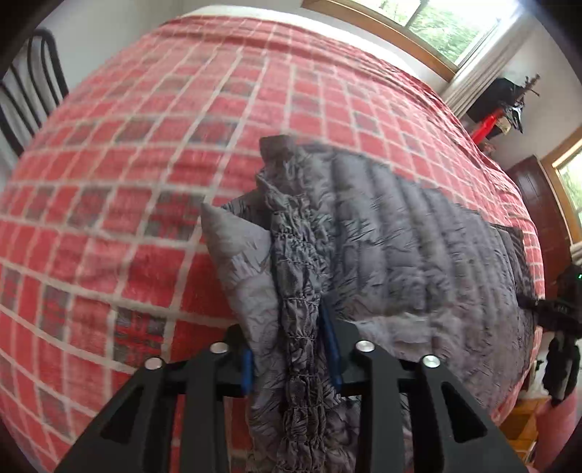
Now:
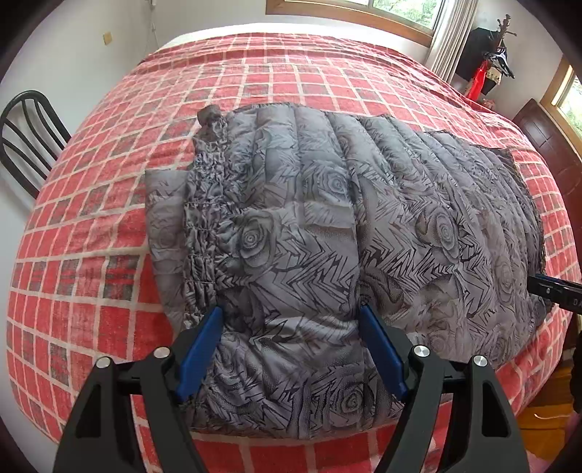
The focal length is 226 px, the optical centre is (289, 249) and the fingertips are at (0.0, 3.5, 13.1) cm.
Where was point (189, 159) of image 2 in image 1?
[232, 189]
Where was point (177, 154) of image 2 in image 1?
[213, 172]
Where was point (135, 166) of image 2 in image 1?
[150, 171]
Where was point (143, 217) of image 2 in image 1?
[169, 265]
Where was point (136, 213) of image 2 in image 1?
[158, 254]
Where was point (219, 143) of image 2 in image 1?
[301, 204]
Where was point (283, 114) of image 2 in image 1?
[363, 177]
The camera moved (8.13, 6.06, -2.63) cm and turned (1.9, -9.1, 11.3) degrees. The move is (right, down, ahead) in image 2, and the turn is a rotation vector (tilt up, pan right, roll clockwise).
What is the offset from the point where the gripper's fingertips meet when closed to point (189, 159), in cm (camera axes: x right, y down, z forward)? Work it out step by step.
Same point in image 1: (232, 189)
Lens distortion: too large to triangulate
Depth by eye ≈ 21.5 cm
Right of the camera ≈ -10.9 cm
Down from the camera ≈ -9.8 cm
From the fingertips = (right, down, depth) − fingertips = (-10.9, -9.8, 21.5) − (0.0, 3.5, 13.1) = (-10.9, -13.3, 8.4) cm
Between the fingers? no
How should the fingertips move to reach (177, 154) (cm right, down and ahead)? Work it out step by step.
Same point in image 1: (213, 172)
Lens distortion: too large to triangulate
Depth by eye ≈ 22.0 cm
Right of the camera ≈ -13.0 cm
Down from the camera ≈ -10.9 cm
From the fingertips = (right, down, depth) − fingertips = (-13.0, -10.9, 22.0) − (0.0, 3.5, 13.1) = (-13.0, -14.4, 8.9) cm
Between the fingers? no
